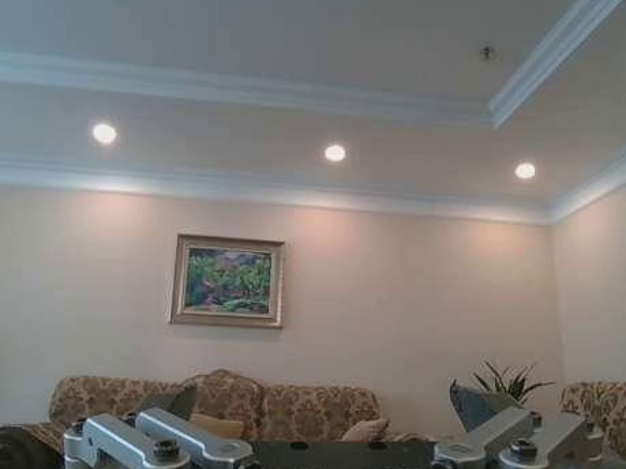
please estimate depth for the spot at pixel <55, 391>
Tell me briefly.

Estimated at 310 centimeters.

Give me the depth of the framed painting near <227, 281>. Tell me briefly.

It's 379 centimeters away.

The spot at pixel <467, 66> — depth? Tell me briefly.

302 centimeters from the camera.

